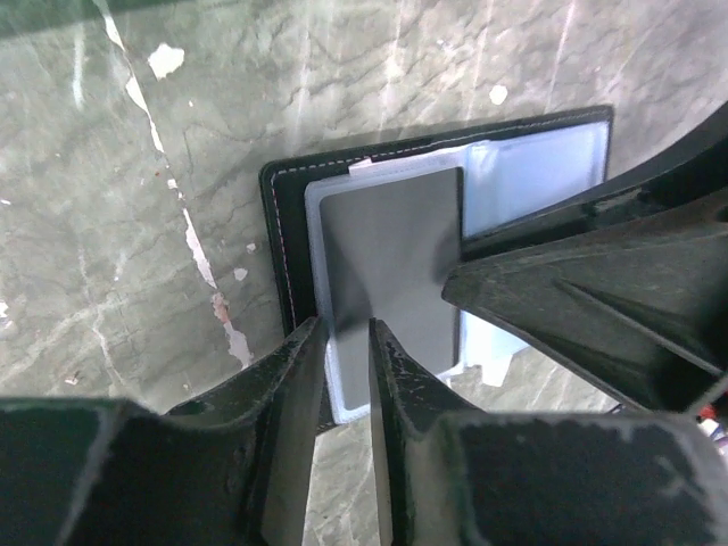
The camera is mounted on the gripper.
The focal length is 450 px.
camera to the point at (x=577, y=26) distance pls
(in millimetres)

169mm.

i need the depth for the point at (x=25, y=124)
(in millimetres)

Looks like 99mm.

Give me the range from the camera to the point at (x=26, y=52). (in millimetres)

95mm or so.

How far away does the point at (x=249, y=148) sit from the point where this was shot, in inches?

I'd say 5in.

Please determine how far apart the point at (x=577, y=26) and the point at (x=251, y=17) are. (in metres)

~0.13m

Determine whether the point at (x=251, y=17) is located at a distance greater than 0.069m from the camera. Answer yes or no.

Yes.

